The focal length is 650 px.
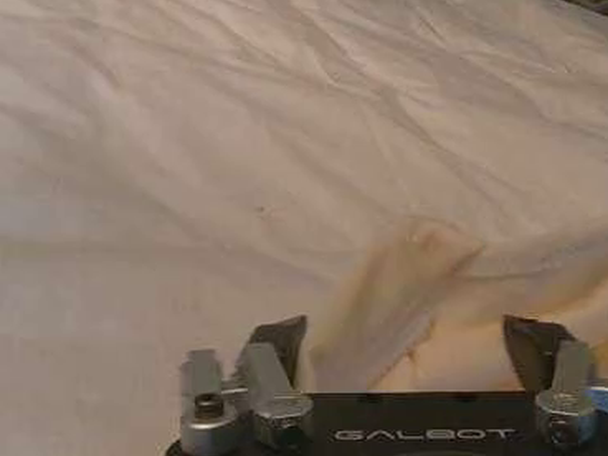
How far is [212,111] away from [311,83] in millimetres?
148

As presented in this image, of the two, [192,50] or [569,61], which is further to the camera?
[569,61]

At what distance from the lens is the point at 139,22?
0.664 m

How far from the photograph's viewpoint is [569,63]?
46.04 inches

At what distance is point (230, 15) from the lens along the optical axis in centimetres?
77.5

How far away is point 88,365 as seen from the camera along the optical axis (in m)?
0.283

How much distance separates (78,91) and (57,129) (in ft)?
0.196

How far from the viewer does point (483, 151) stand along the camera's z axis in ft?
2.125

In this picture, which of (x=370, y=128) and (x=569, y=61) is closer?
(x=370, y=128)

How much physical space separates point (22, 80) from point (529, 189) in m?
0.443

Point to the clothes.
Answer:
(400, 268)

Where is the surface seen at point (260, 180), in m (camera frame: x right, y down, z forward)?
(-0.030, -0.034, 0.463)

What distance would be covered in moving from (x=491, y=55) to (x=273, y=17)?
1.398 feet

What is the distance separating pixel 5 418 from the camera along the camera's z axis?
25.2cm

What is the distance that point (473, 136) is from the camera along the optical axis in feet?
2.194

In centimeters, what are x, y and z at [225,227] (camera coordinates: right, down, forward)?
(-4.7, -0.1, 40.9)

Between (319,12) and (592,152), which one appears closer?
(592,152)

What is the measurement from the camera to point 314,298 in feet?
1.203
